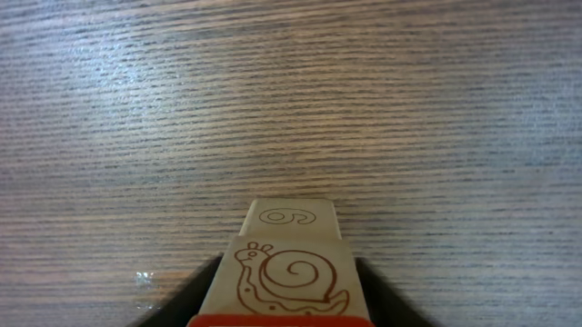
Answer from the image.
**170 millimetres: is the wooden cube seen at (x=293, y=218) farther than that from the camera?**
No

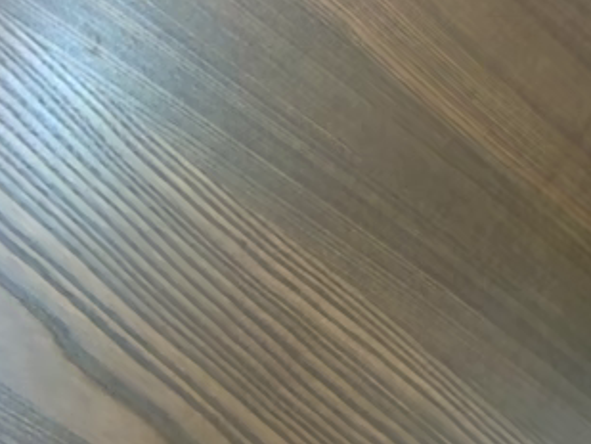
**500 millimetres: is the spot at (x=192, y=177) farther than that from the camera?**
No

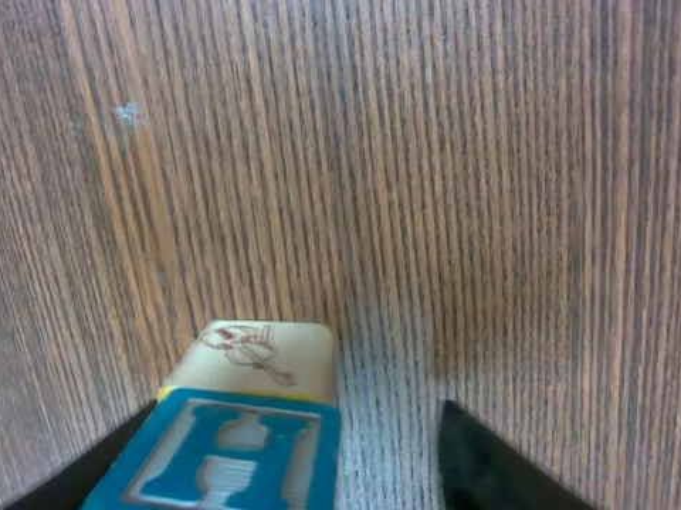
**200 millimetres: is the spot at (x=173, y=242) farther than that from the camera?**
No

